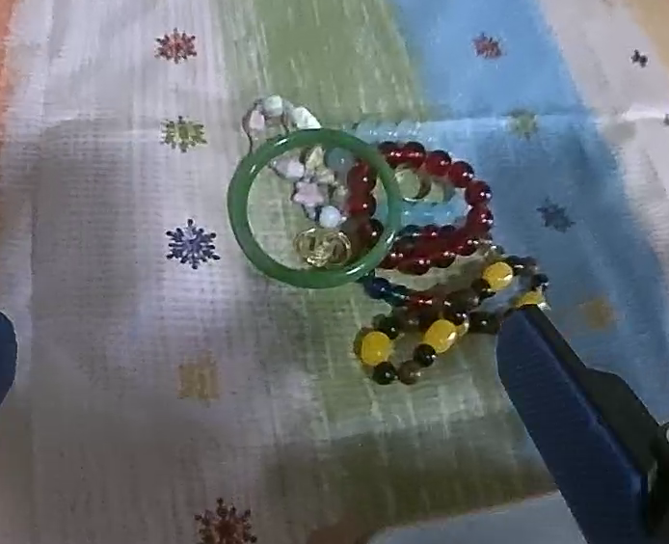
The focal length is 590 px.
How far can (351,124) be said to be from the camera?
0.966ft

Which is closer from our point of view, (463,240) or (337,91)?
(463,240)

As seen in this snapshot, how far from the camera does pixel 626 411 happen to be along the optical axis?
84 mm

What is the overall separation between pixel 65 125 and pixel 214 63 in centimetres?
8.6

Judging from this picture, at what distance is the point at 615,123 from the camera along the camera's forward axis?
13.56 inches

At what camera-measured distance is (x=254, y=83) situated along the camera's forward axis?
29.0 cm

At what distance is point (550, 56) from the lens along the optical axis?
35.5cm

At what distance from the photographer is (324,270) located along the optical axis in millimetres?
255

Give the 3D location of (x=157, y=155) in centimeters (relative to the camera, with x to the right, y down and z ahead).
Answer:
(-8.1, -5.2, 25.9)

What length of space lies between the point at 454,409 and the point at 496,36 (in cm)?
23.7

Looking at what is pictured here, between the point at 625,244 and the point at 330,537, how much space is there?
0.218 meters

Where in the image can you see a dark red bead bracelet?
(450, 192)

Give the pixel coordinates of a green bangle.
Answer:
[247,231]

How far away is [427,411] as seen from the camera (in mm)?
245

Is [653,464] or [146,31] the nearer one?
[653,464]

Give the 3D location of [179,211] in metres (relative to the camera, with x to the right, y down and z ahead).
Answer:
(-0.067, -0.025, 0.251)

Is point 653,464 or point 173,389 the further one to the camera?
point 173,389

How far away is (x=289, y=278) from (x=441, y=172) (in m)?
0.096

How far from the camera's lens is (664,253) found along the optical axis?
1.017 ft
